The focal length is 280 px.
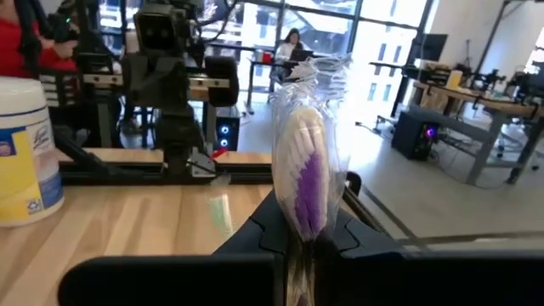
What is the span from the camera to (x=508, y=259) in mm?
35

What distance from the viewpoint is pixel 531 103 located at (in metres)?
2.525

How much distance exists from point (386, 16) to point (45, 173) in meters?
5.195

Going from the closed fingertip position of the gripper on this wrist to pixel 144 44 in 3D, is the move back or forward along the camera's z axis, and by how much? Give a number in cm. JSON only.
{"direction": "forward", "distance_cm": 19.8}

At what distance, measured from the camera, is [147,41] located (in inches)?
11.98

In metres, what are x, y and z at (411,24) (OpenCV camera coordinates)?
(2.380, -2.125, 4.609)

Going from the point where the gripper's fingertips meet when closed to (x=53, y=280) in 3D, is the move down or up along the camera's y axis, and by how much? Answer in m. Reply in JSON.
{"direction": "down", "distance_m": 0.148}

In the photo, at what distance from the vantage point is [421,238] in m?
1.828

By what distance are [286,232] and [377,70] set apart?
5268mm

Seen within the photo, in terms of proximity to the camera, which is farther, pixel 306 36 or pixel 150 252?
pixel 306 36

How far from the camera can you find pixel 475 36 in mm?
4425

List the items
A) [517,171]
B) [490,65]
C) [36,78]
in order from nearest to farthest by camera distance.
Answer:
[36,78], [517,171], [490,65]

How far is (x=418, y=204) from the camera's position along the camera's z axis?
2210 mm

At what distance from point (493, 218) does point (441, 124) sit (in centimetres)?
109.9

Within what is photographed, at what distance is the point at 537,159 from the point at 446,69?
64.87 inches

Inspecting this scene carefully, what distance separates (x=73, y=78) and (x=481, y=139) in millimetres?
3273

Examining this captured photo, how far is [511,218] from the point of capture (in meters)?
2.216

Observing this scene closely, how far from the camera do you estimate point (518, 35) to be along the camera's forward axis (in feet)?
10.153

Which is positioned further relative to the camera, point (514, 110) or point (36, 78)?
point (514, 110)

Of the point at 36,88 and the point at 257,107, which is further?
the point at 257,107

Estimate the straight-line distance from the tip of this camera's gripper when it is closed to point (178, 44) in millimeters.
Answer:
274

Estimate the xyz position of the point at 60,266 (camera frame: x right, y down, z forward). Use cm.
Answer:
(-28.3, 15.7, 36.7)

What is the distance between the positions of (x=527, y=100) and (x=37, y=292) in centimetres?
352.6

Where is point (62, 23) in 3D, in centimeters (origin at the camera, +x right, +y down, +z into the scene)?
(-117.7, -71.6, 154.0)

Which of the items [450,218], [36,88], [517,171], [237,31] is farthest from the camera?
[237,31]

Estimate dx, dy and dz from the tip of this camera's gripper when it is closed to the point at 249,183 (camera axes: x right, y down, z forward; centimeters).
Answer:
(-5.9, 5.6, 51.6)

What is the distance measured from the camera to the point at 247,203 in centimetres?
55.5
